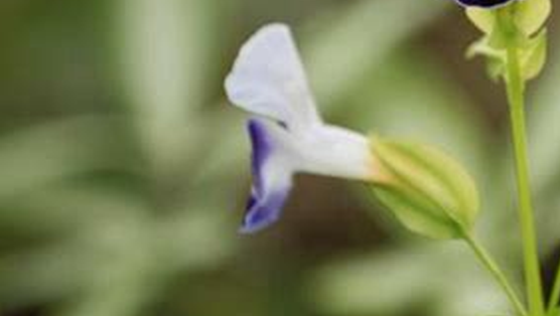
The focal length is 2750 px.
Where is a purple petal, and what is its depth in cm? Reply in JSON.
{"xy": [261, 183], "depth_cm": 36.5}
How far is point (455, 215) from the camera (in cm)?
37.5
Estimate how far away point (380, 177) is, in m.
0.38
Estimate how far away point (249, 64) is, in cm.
36.4
